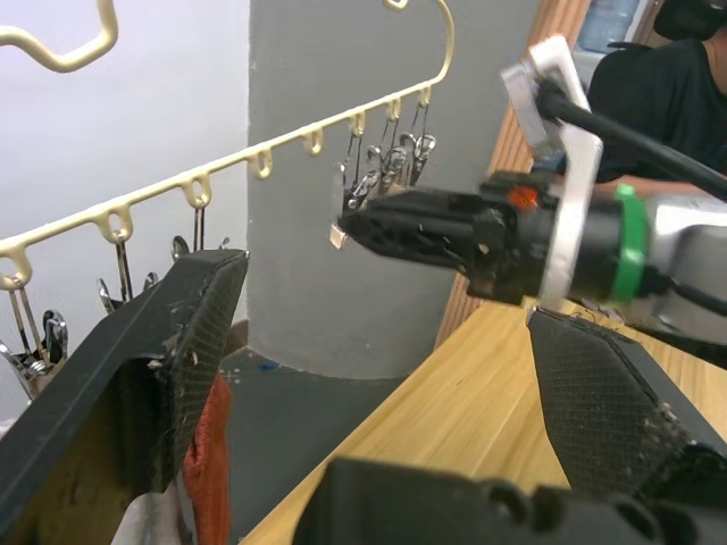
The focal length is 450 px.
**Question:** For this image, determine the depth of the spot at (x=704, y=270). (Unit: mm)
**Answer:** 181 millimeters

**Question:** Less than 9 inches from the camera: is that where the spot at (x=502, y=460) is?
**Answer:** no

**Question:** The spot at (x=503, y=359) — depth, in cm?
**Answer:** 45.0 centimeters

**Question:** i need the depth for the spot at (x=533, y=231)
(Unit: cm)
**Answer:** 19.3 centimeters

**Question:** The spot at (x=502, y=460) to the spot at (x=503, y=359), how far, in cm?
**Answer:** 12.1 centimeters

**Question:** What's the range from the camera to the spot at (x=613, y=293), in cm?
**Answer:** 19.7 centimeters

